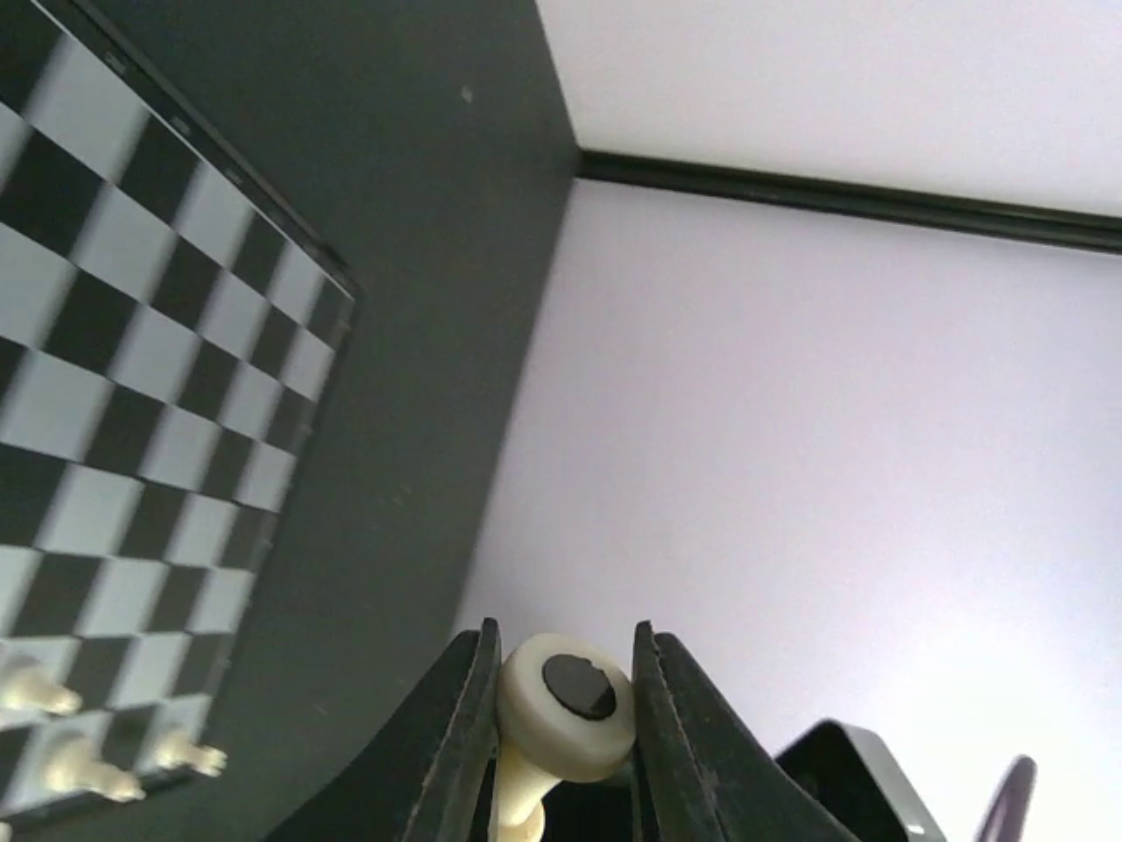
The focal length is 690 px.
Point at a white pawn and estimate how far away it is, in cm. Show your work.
Pixel: (72, 770)
Edges: (48, 761), (131, 774)
Span in pixels = √((131 - 48)² + (774 - 761)²) = 84 px
Physical span ≈ 3.1 cm
Depth = focal length × physical span / span in pixels = 690 × 3.1 / 84 = 25.5 cm
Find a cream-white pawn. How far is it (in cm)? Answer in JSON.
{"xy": [567, 700], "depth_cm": 8.3}
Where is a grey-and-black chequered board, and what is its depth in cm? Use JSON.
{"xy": [169, 325], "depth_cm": 27.4}
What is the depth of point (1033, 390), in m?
0.724
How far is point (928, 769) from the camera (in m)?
0.671
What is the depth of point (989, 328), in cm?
74.8
